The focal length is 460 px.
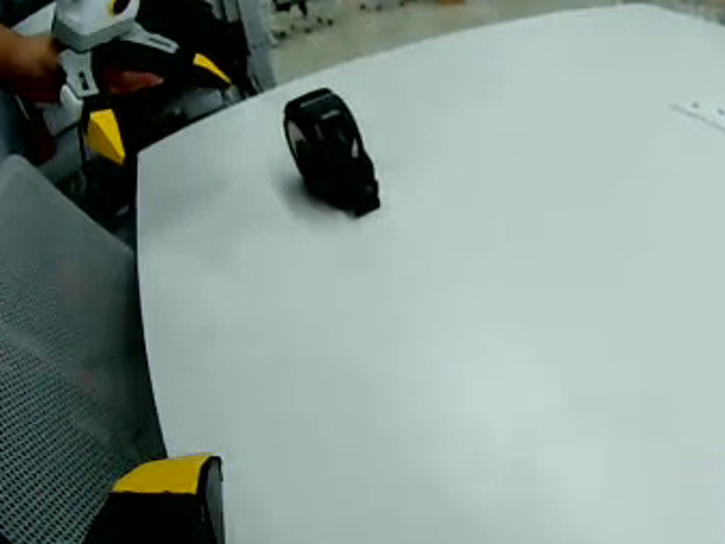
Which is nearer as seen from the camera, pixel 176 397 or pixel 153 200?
pixel 176 397

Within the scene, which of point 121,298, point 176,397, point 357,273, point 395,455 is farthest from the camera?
point 121,298

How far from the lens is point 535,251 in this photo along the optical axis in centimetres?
28.0

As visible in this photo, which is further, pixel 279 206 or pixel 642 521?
pixel 279 206

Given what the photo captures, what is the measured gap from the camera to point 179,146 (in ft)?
1.989

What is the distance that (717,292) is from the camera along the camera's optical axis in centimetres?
21.1

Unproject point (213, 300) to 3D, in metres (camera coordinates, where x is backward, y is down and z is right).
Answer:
(-0.339, 0.023, -0.116)

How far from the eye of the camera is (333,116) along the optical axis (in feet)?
1.170

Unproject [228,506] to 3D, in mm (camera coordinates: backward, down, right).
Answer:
(-204, 118, -75)

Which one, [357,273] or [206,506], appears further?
[357,273]

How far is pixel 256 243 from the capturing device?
1.240 feet

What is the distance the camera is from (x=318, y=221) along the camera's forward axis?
37.8cm

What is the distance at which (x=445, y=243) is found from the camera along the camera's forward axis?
1.036 ft

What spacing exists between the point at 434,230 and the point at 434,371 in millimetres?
129

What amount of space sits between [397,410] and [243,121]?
518 mm

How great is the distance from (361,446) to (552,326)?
121 mm

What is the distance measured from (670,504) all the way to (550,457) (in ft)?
0.202

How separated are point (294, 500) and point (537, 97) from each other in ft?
1.512

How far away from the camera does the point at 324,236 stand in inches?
14.23

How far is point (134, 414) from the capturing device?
0.962 ft

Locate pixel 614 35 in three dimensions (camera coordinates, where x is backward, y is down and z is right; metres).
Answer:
(-0.577, -0.387, 0.389)

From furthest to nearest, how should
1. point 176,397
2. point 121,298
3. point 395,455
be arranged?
point 121,298, point 176,397, point 395,455

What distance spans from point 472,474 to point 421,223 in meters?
0.199
